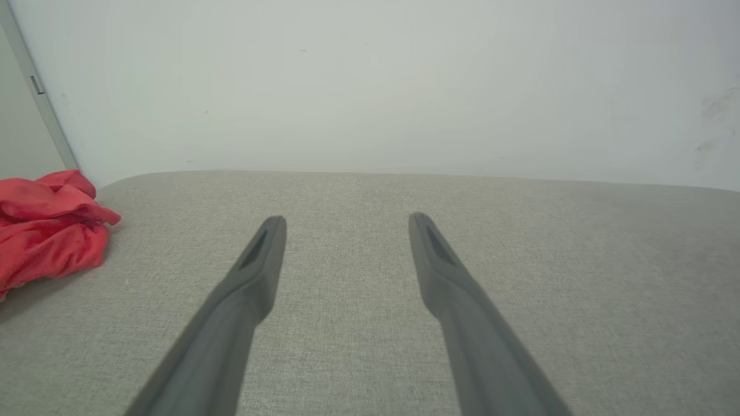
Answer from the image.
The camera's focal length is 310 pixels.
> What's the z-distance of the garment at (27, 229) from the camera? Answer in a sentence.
The garment at (27, 229) sits about 24.1 cm away.
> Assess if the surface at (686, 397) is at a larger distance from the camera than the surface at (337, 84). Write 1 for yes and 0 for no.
0
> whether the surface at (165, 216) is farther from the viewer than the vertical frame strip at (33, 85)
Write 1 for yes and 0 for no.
0
